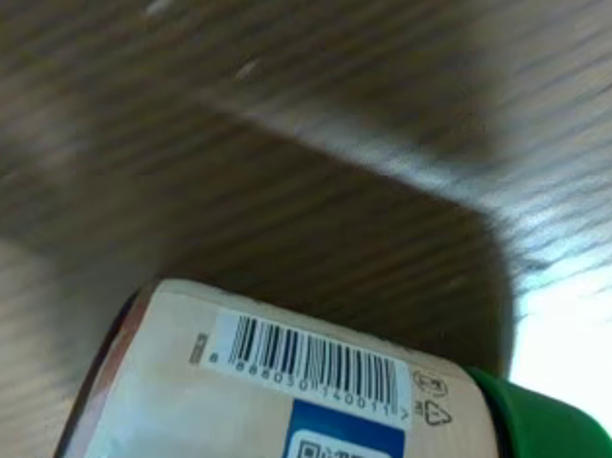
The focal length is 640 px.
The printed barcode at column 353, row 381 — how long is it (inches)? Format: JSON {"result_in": 1.2}
